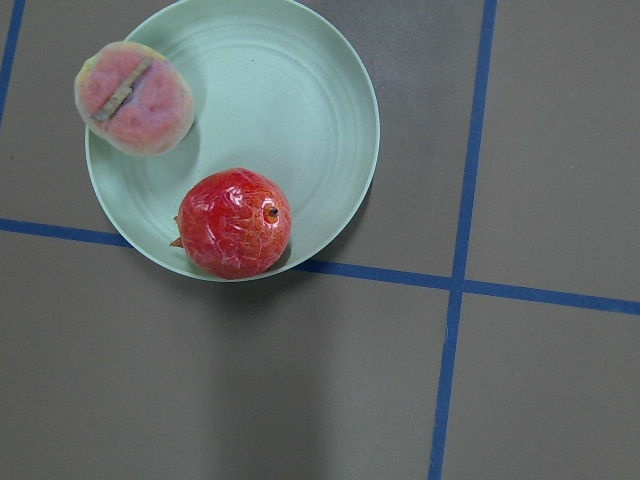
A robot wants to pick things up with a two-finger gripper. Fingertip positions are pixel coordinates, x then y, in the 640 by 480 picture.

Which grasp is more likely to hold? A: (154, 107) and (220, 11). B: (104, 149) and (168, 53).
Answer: B

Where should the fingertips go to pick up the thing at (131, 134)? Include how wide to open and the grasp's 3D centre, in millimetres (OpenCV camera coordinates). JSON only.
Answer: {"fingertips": [[101, 150], [178, 57]], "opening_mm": 90, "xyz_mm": [-134, -100, 344]}

